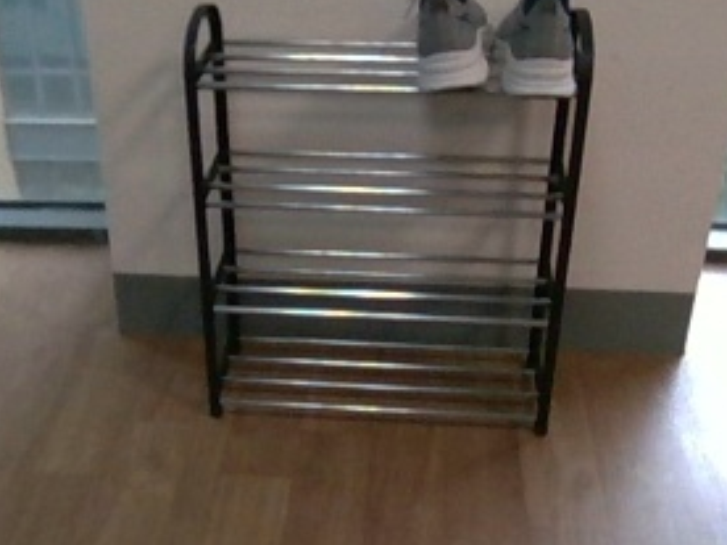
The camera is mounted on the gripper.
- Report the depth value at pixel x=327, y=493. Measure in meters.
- Close to 1.264 meters.
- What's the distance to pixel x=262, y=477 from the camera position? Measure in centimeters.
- 128.5 centimeters from the camera.
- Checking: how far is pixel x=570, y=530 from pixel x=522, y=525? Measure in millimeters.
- 55 millimeters
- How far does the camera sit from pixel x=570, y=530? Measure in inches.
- I'd estimate 48.1 inches.
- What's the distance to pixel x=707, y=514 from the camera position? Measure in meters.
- Looks like 1.258 meters.
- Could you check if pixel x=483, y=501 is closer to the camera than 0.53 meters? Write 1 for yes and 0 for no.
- 0
